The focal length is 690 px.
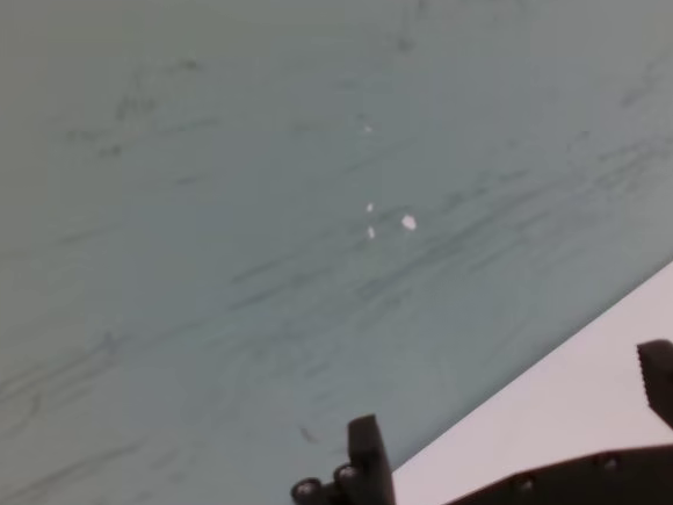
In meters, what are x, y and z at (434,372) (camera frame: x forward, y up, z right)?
(0.412, -0.071, 0.058)

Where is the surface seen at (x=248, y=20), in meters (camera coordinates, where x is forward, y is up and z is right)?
(0.346, 0.113, -0.042)

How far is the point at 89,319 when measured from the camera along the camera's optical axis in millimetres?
310

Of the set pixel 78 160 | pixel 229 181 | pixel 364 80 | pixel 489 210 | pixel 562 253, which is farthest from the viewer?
pixel 562 253

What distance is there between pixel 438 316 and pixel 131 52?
219 mm

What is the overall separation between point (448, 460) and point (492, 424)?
0.123 feet

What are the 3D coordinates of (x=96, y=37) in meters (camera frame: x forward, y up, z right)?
(0.309, 0.092, -0.103)

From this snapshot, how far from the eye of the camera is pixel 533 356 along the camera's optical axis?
17.94 inches

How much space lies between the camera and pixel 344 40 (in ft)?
1.227

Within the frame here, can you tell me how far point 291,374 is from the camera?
14.27 inches

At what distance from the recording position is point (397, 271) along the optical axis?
39.6 cm

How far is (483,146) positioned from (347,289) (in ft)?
0.423

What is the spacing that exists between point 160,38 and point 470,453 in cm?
26.5

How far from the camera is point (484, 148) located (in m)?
0.428

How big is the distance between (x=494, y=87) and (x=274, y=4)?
0.152 metres

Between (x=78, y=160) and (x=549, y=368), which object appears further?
(x=549, y=368)

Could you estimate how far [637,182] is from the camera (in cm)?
50.6

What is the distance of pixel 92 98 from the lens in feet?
1.012

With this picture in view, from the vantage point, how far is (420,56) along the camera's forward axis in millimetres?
401

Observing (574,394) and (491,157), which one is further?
(491,157)

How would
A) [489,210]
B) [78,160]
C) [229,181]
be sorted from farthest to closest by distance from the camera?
[489,210] → [229,181] → [78,160]

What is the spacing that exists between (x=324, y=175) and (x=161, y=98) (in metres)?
0.091

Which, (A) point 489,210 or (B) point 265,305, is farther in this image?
(A) point 489,210
